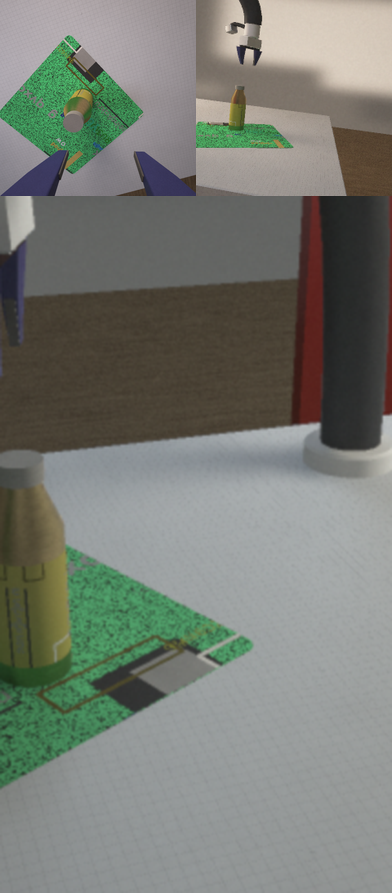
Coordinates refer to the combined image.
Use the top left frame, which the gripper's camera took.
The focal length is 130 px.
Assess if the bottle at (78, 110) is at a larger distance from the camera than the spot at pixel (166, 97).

No

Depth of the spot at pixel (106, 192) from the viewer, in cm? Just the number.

41.5

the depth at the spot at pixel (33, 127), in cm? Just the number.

35.6

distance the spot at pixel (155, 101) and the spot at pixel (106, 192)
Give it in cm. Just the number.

32.0

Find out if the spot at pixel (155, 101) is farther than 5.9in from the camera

Yes

